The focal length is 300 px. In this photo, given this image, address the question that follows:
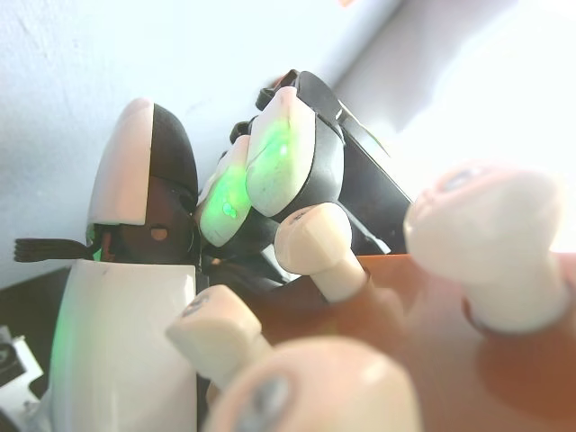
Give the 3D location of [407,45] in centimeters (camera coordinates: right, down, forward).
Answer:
(12.0, -22.4, 35.8)

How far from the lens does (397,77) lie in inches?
15.14

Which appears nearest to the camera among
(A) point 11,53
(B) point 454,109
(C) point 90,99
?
(A) point 11,53

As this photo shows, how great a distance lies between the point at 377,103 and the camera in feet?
1.369

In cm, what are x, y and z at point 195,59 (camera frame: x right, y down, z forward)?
(-10.3, -15.7, 27.2)

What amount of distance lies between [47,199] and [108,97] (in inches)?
6.96

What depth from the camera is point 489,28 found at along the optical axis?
0.959 feet

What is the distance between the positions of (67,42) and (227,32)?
12.2 centimetres

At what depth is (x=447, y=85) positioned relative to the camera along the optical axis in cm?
34.6

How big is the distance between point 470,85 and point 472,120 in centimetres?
3.9

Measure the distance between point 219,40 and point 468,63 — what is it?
261 millimetres

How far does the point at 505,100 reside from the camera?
1.031 ft

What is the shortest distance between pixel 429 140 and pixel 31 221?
1.714 ft

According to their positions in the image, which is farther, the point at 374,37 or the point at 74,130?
the point at 374,37

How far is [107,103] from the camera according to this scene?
10.52 inches

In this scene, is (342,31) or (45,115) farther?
(342,31)

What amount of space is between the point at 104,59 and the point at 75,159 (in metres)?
0.136

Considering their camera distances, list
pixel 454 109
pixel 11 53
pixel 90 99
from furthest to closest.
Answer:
pixel 454 109 → pixel 90 99 → pixel 11 53

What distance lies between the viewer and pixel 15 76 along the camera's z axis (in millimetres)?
200

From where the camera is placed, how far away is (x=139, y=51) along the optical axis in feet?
0.771

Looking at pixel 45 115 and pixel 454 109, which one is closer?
pixel 45 115

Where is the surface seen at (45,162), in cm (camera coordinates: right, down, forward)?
(-26.3, -6.8, 29.2)

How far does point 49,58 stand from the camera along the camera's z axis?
0.203 metres
